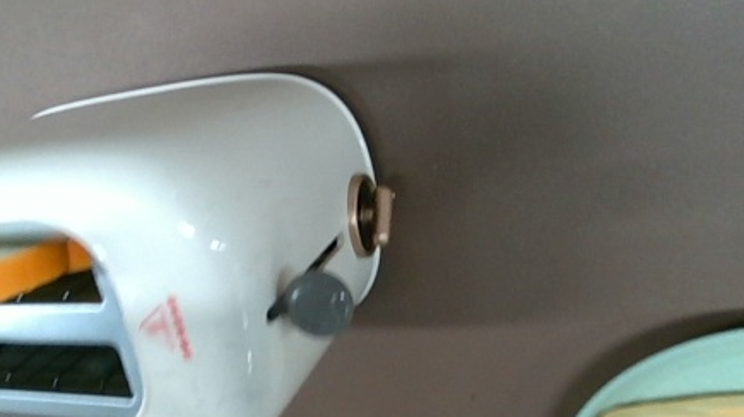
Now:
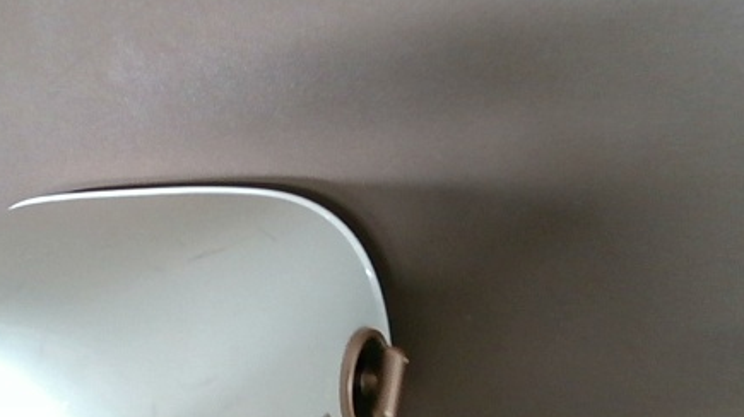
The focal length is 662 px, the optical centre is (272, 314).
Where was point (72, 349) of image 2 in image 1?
[173, 158]
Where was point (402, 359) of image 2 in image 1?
[391, 194]
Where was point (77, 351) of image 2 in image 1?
[177, 158]
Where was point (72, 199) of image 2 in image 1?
[90, 103]
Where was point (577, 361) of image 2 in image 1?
[521, 190]
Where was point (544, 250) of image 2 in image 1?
[491, 102]
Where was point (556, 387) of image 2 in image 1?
[507, 214]
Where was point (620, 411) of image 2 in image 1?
[555, 226]
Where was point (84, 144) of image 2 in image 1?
[93, 57]
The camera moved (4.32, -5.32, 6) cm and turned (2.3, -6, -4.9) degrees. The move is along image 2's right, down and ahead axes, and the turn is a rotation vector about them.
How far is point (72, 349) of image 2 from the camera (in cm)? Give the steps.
In image 1: (173, 158)
Lens distortion: small
Corrected for the turn = (173, 158) rotated by (-2.3, 6, 4.9) degrees = (256, 182)
Parallax in x = 256 − 72 = 184 px
Pixels from centre = 256 − 272 = -16 px
Depth = (focal length × move right − pixels from centre × move ahead) / parallax = (662 × 4.32 − (-16) × 6) / 184 = (2859.84 − (-96)) / 184 = 2955.84 / 184 = 16.1 cm
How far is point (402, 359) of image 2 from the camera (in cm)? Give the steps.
In image 1: (391, 194)
Lens distortion: small
Corrected for the turn = (391, 194) rotated by (-2.3, 6, 4.9) degrees = (472, 232)
Parallax in y = 232 − 359 = -127 px
Pixels from centre = 232 − 314 = -82 px
Depth = (focal length × move down − pixels from centre × move ahead) / parallax = (662 × (-5.32) − (-82) × 6) / (-127) = (-3521.84 − (-492)) / (-127) = -3029.84 / (-127) = 23.9 cm
